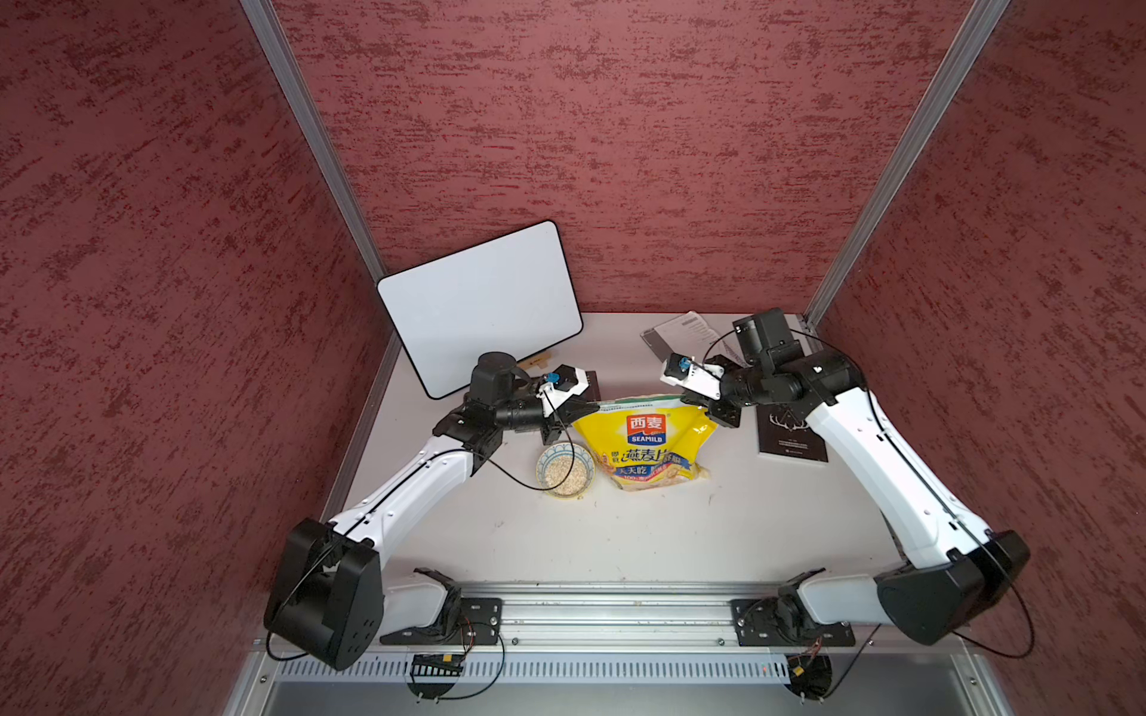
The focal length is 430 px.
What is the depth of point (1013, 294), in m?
0.684
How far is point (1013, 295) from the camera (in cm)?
68.4
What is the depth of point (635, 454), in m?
0.812
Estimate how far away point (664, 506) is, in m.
0.896
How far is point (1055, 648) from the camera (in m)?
0.620
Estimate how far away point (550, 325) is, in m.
1.115
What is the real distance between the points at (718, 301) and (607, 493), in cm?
65.0
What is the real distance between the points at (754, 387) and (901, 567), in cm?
26.0
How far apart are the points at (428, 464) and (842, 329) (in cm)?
107.2
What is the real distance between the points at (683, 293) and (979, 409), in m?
0.676
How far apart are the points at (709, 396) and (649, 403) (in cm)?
13.3
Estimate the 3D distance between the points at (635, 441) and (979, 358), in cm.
60.8
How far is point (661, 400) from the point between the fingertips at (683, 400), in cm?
4.1
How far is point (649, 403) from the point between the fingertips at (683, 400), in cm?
5.9
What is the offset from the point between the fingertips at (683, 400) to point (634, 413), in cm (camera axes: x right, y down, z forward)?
-8.3, 2.5, 1.8
